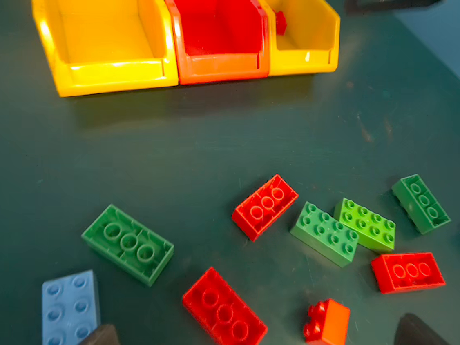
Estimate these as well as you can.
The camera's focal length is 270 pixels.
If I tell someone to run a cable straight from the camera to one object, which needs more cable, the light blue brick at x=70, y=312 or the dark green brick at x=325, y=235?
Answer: The dark green brick
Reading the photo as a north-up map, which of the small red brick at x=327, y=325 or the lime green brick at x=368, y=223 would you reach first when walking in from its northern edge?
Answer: The lime green brick
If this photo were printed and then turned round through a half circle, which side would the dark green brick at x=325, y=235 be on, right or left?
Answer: Left
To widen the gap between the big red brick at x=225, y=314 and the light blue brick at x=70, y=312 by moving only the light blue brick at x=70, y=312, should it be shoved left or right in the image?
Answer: Left
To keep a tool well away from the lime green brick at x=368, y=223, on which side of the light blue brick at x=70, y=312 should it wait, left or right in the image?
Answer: Left
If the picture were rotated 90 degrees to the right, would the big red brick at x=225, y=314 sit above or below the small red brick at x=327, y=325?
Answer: Above
